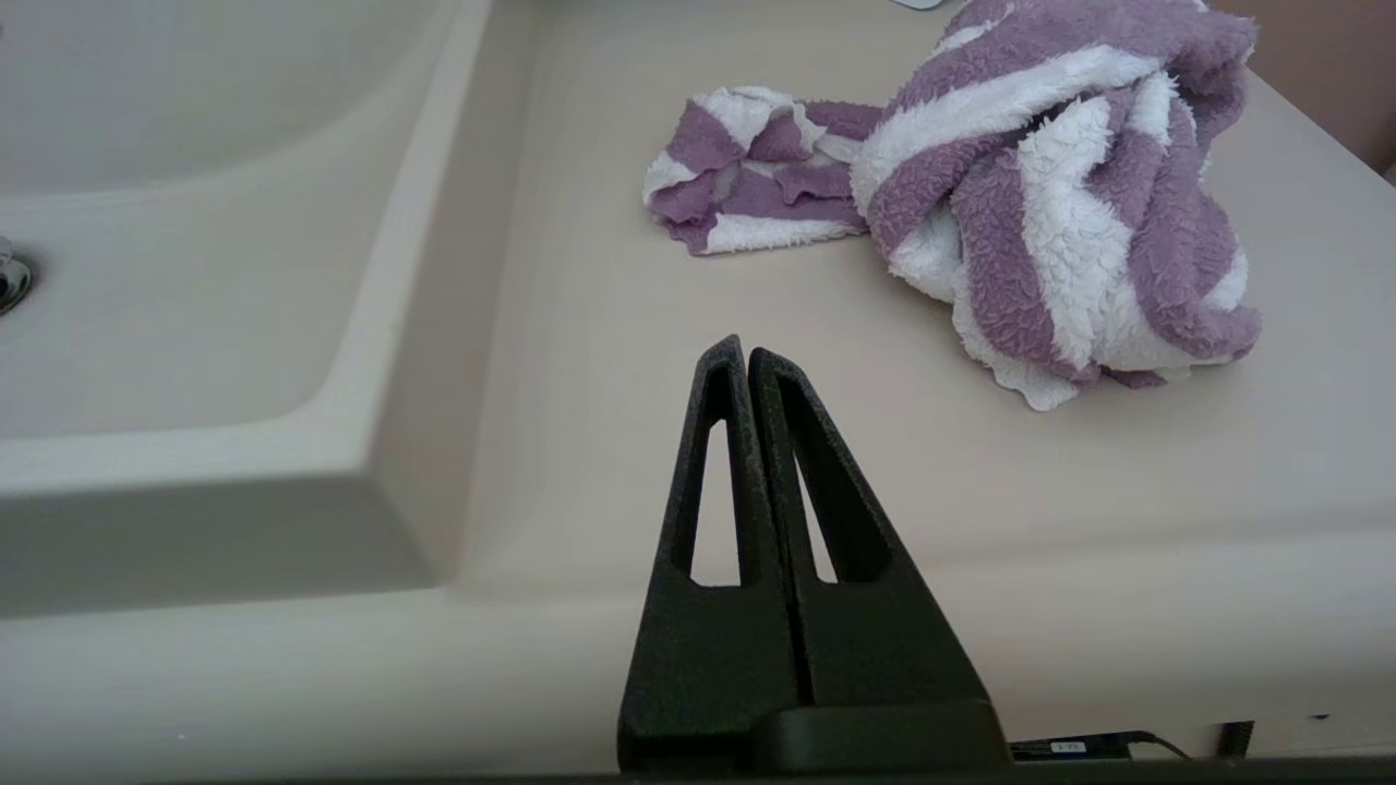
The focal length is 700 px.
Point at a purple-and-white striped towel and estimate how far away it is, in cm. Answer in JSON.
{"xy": [1015, 176], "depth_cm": 20.3}
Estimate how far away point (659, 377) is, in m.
0.245
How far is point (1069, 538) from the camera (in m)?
0.200
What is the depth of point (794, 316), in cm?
26.1
